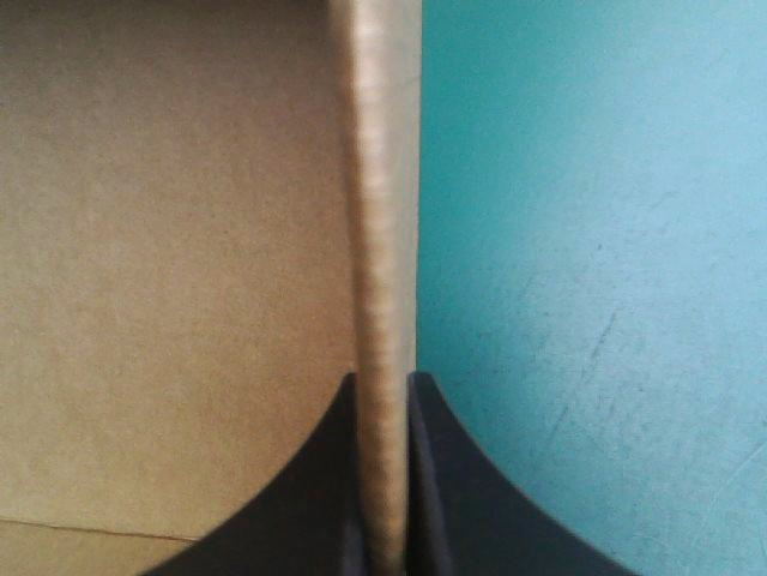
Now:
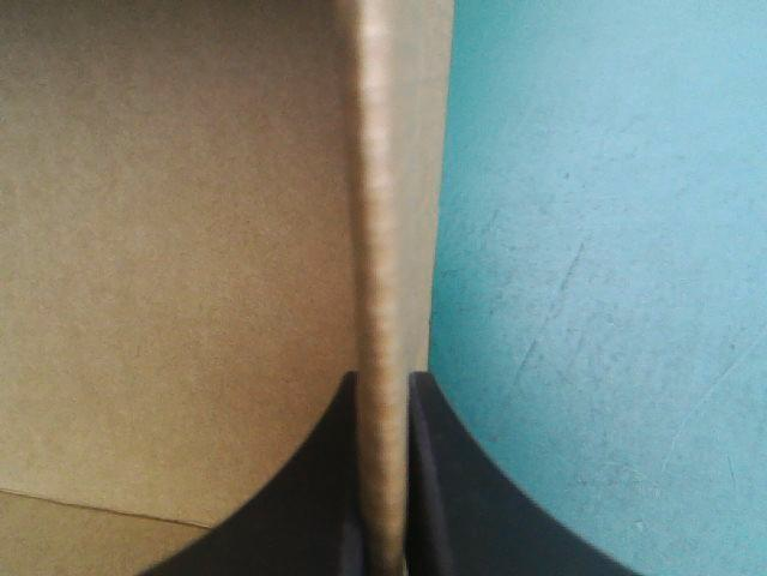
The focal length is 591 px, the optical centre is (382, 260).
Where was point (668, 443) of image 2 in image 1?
[698, 517]
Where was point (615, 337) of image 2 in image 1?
[646, 407]
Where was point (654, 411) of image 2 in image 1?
[685, 483]
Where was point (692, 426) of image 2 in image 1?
[722, 501]
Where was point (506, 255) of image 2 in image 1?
[539, 320]
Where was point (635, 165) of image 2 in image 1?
[667, 239]
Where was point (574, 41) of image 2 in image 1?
[608, 122]
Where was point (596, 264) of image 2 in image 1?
[627, 334]
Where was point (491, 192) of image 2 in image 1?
[526, 260]
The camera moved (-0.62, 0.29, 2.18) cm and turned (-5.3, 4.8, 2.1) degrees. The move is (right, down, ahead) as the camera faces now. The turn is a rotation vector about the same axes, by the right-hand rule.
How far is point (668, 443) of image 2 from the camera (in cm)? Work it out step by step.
Same point in image 1: (698, 517)
Lens distortion: small
Corrected for the turn = (698, 517) rotated by (5.3, -4.8, -2.1) degrees = (635, 436)
Disparity in x = 635 - 668 = -33 px
Pixels from centre = 635 - 382 = 253 px
Depth = (focal length * move right - pixels from centre * move ahead) / disparity = (591 * (-0.62) - 253 * 2.18) / (-33) = (-366.42 - 551.54) / (-33) = -917.96 / (-33) = 27.8 cm
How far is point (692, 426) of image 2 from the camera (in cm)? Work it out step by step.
Same point in image 1: (722, 501)
Lens distortion: small
Corrected for the turn = (722, 501) rotated by (5.3, -4.8, -2.1) degrees = (657, 420)
Disparity in x = 657 - 692 = -35 px
Pixels from centre = 657 - 382 = 275 px
Depth = (focal length * move right - pixels from centre * move ahead) / disparity = (591 * (-0.62) - 275 * 2.18) / (-35) = (-366.42 - 599.5) / (-35) = -965.92 / (-35) = 27.6 cm
